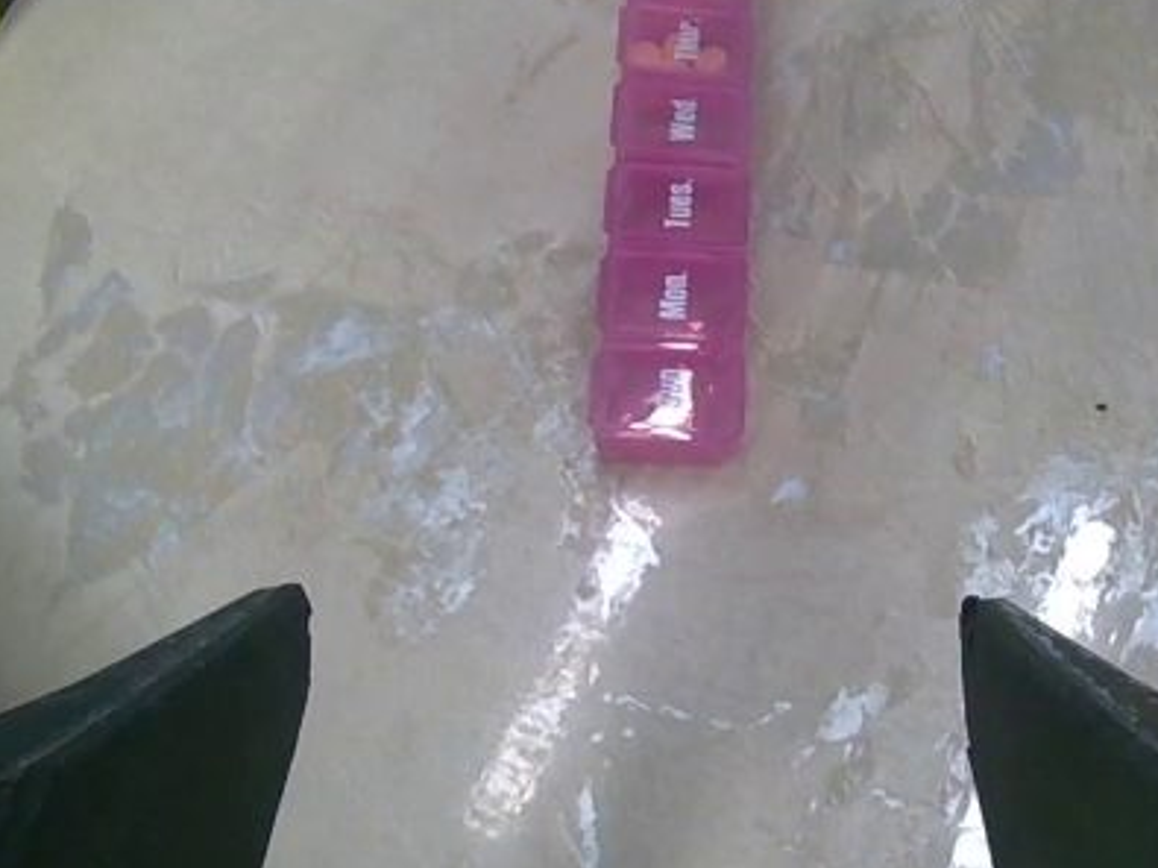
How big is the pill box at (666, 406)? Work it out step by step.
Actual size ≈ 3.9 cm
Opposite edges: (590, 406), (746, 406)
Size in pixels = 746 - 590 = 156 px
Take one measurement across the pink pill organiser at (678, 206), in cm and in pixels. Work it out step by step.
Actual size ≈ 3.7 cm
Opposite edges: (617, 161), (749, 165)
Size in pixels = √((749 - 617)² + (165 - 161)²) = 132 px
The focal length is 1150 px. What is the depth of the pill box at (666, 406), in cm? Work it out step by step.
Distance = focal length × actual size / size in pixels = 1150 × 3.9 / 156 = 28.8 cm
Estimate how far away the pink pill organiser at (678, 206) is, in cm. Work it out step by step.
Distance = focal length × actual size / size in pixels = 1150 × 3.7 / 132 = 32.2 cm
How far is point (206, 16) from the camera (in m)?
0.363
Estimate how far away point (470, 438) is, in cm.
30.9
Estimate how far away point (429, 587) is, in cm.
29.3
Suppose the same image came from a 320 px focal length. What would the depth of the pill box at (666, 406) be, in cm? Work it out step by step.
Distance = focal length × actual size / size in pixels = 320 × 3.9 / 156 = 8.0 cm
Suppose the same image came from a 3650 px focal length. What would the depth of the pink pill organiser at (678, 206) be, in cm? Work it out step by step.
Distance = focal length × actual size / size in pixels = 3650 × 3.7 / 132 = 102.3 cm
